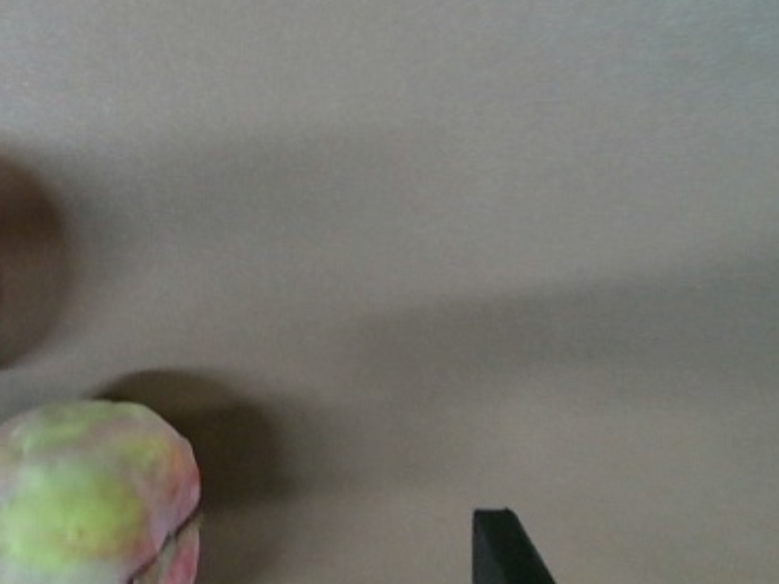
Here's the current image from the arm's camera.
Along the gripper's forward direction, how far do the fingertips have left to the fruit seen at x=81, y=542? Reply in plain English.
Depth-wise, along the approach, the fruit seen at x=81, y=542 lies in front of the fingers by 0.037 meters.
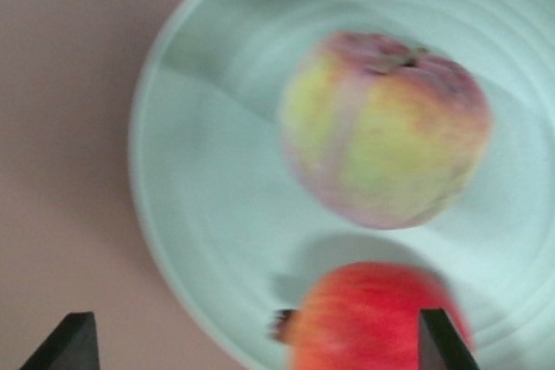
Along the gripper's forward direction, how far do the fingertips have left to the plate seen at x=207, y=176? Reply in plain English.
Depth-wise, along the approach, the plate seen at x=207, y=176 lies in front of the fingers by 0.115 meters.
